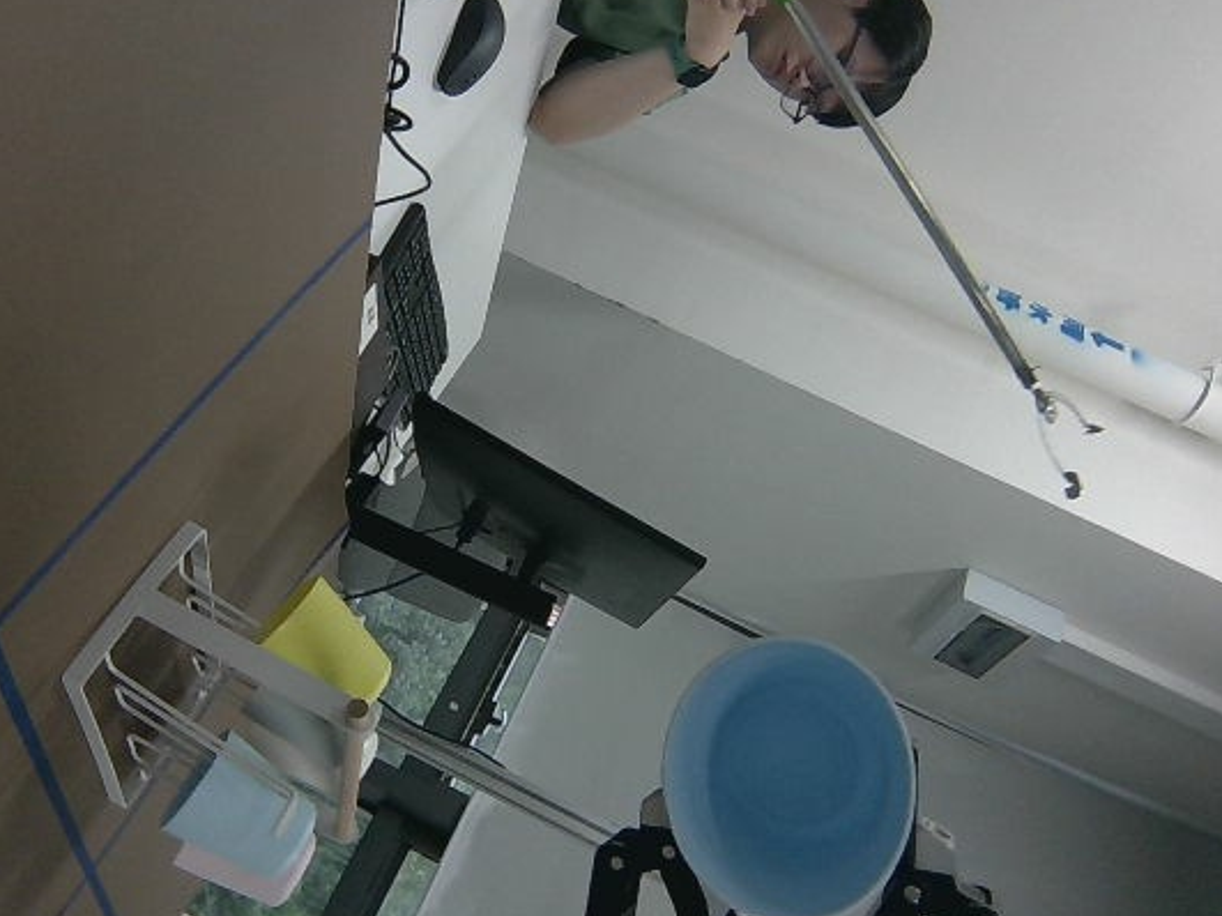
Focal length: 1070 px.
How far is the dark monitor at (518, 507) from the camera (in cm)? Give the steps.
True size ≈ 31.3 cm
Opposite edges: (416, 448), (671, 595)
Size in the image = √((671 − 416)² + (595 − 448)²) = 294 px
Distance from the camera = focal length × true size ÷ size in the image = 1070 × 31.3 ÷ 294 = 113.9 cm
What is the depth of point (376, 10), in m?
0.655
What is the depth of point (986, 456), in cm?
227.7
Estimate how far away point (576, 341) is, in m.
2.515
